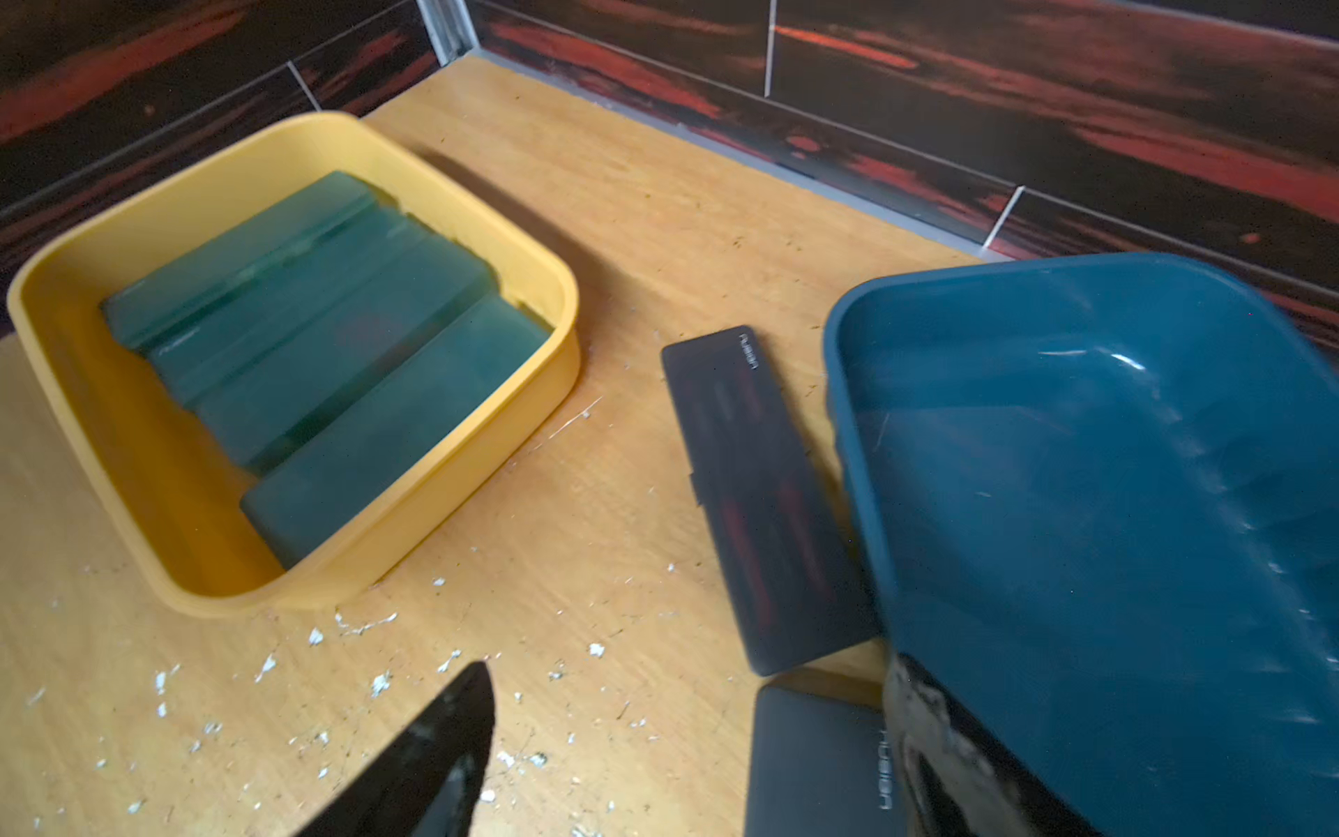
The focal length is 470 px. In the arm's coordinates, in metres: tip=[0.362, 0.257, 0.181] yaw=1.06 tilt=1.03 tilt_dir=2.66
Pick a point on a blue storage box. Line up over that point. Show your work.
Blue storage box: pixel (1086, 471)
Spot straight below the gripper: (699, 715)
Error right in the image ≈ 0.241 m
Error up in the image ≈ 0.121 m
Image right, in the arm's axes = (cos(yaw), sin(yaw)) = (cos(1.06), sin(1.06)) = (0.489, 0.872)
Image up, in the arm's axes = (-sin(yaw), cos(yaw)) = (-0.872, 0.489)
Move = error right × image right + error up × image up = 0.241 × (0.489, 0.872) + 0.121 × (-0.872, 0.489) = (0.012, 0.269) m
Goal = tip + move = (0.362, 0.257) + (0.012, 0.269) = (0.374, 0.526) m
Length of the move = √(0.012² + 0.269²) = 0.269 m
Lined up to begin with (within 0.02 m)? 0.269 ≥ 0.02, so no
